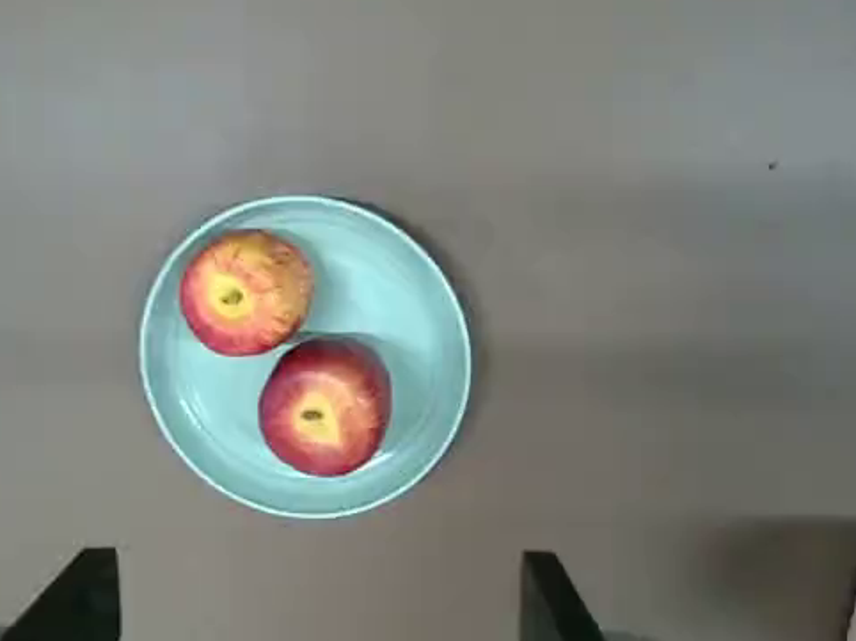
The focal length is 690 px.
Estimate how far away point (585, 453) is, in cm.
43.1
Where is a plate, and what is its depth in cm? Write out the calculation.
Position in the image: (382, 293)
Opposite edges: (141, 356), (469, 356)
Size in the image = 469 - 141 = 328 px
Actual size ≈ 19.9 cm
Distance from the camera = focal length × actual size / size in the image = 690 × 19.9 / 328 = 41.9 cm
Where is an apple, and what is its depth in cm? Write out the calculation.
Position in the image: (327, 395)
Opposite edges: (324, 338), (324, 476)
Size in the image = 476 - 338 = 138 px
Actual size ≈ 7.6 cm
Distance from the camera = focal length × actual size / size in the image = 690 × 7.6 / 138 = 38.0 cm
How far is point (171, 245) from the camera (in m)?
0.428
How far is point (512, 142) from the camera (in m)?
0.392
